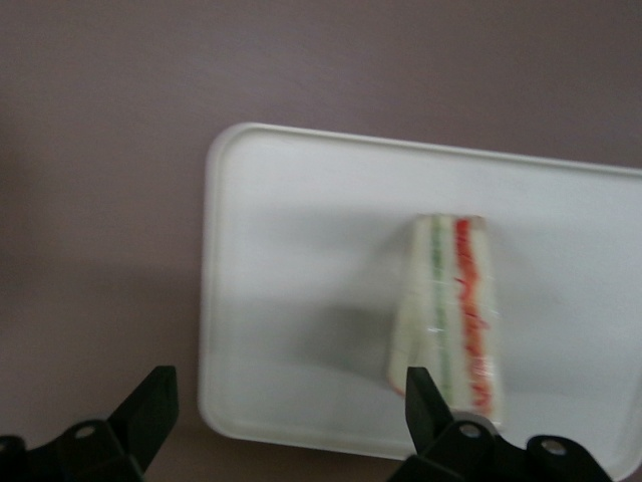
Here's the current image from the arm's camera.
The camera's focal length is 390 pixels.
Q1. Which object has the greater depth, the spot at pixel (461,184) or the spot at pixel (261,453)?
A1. spot at pixel (261,453)

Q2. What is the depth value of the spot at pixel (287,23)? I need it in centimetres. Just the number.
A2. 27.0

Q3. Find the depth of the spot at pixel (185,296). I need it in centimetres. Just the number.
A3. 32.3

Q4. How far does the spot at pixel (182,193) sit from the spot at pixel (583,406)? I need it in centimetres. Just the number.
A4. 37.2

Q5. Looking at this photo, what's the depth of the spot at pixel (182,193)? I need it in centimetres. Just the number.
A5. 30.2

